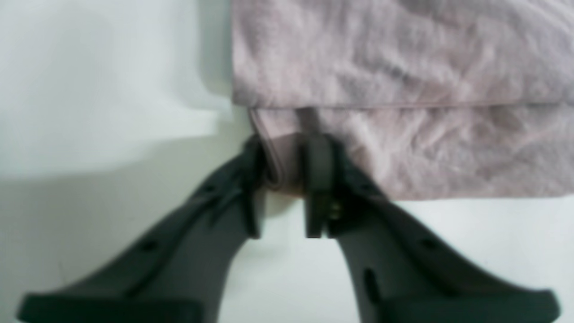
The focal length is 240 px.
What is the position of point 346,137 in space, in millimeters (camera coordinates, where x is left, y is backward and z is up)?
(-25, -111, 12)

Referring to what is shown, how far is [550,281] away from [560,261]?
1.2 cm

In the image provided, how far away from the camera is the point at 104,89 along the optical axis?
12.4 centimetres

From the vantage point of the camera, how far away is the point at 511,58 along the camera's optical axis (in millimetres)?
108

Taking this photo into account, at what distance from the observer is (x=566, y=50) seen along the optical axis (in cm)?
10.8

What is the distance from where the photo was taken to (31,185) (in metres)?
0.132

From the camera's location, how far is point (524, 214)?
0.119m

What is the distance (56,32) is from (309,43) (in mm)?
130

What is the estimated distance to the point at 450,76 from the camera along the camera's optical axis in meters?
0.106

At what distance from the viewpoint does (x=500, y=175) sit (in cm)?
11.3

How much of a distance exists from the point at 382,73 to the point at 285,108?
46 mm

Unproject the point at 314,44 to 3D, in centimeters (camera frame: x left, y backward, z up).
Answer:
(-1.0, -10.7, 5.2)

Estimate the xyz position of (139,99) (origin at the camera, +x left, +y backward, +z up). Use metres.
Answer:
(0.078, -0.123, 0.033)

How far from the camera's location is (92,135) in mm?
127

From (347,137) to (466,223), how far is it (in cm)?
7.5

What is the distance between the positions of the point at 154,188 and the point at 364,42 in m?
0.125

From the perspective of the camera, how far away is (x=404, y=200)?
0.116 m

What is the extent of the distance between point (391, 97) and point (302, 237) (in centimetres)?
8.0
